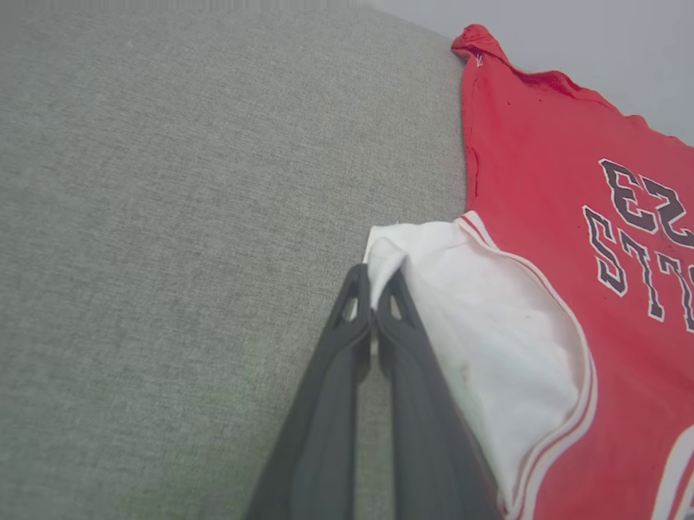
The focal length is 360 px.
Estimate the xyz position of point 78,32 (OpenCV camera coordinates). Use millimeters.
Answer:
(-168, -142, 224)

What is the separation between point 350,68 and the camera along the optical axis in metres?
0.27

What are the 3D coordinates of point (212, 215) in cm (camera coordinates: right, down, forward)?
(-6.4, -2.2, 17.6)

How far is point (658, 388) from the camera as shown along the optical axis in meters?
0.18

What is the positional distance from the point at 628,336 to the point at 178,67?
0.32 metres

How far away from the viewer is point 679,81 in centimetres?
54.1

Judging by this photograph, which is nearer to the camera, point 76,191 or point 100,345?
point 100,345

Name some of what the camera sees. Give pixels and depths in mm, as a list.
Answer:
- white sleeve (476, 310): 163 mm

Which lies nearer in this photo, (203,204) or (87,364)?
(87,364)

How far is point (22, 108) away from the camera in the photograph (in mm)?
185

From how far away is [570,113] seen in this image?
33.1cm

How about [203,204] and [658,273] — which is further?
[658,273]

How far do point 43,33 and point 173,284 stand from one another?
196 mm

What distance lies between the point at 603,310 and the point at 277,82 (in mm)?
255

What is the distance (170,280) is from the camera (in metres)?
0.16

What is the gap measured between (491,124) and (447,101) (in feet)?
0.14

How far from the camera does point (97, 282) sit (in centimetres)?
15.3

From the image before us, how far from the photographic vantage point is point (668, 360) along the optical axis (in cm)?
18.9
